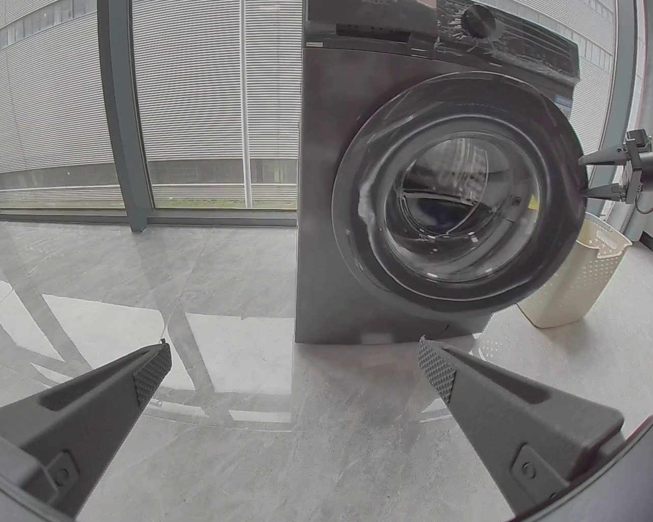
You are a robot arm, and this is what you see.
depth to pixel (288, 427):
56.4 cm
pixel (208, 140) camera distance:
104.8 cm
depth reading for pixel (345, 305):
65.1 cm
